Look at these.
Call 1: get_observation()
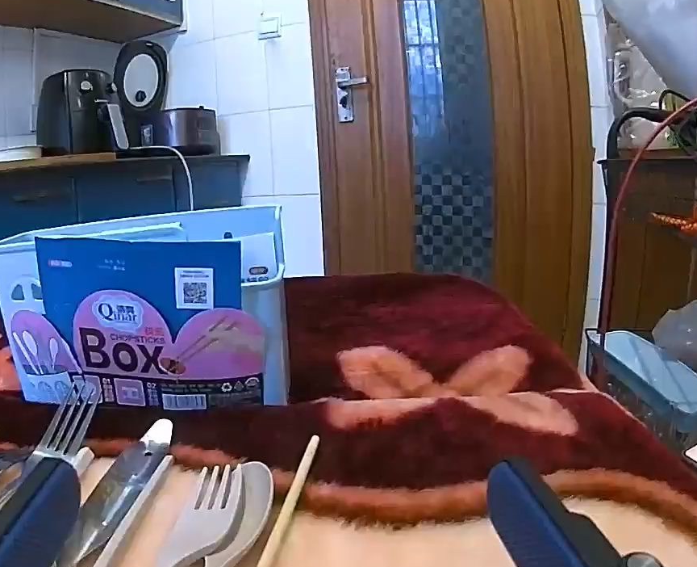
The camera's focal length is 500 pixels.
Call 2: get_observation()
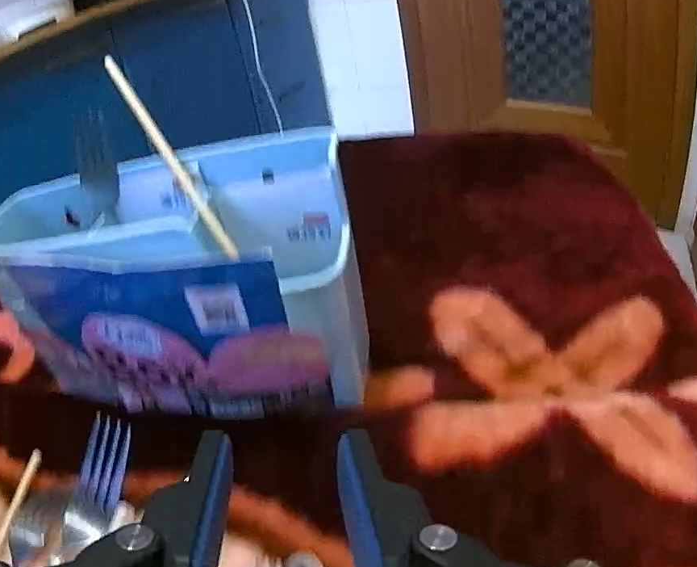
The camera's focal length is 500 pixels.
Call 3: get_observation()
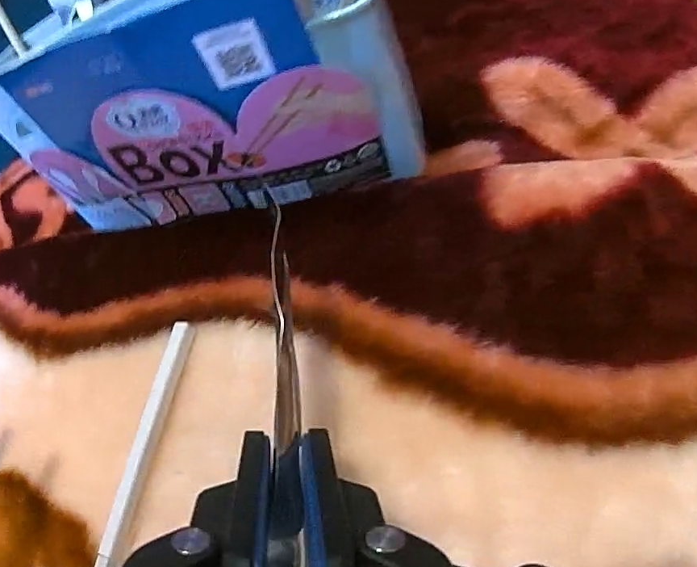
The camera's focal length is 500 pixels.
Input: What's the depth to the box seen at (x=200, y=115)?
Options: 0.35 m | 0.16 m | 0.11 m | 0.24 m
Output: 0.16 m
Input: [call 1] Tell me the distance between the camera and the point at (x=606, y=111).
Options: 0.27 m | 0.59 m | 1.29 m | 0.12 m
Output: 1.29 m
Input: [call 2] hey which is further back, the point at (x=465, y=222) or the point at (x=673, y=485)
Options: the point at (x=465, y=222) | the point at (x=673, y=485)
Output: the point at (x=465, y=222)
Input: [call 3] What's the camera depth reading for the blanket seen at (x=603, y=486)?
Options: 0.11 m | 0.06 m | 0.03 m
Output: 0.11 m
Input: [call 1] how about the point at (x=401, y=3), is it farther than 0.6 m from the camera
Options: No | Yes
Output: Yes
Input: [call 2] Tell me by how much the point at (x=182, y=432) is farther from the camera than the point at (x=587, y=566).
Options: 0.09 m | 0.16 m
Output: 0.16 m
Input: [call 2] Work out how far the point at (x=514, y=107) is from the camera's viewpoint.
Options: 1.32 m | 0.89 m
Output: 1.32 m
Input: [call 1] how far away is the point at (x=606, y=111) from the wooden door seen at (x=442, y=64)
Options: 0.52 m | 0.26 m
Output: 0.52 m
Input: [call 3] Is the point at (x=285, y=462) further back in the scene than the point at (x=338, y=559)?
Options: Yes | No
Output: Yes
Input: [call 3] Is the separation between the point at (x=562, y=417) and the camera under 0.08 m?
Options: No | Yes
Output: No
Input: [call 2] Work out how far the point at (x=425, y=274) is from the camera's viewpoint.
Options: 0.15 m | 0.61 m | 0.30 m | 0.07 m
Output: 0.30 m
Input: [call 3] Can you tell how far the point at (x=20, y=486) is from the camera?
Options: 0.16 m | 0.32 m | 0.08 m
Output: 0.16 m
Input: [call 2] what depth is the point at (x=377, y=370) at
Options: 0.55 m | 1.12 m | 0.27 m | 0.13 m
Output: 0.27 m
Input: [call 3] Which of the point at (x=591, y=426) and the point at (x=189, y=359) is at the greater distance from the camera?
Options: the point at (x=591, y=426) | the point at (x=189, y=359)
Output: the point at (x=189, y=359)
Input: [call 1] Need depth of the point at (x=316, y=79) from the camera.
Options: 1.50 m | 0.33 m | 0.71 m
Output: 1.50 m
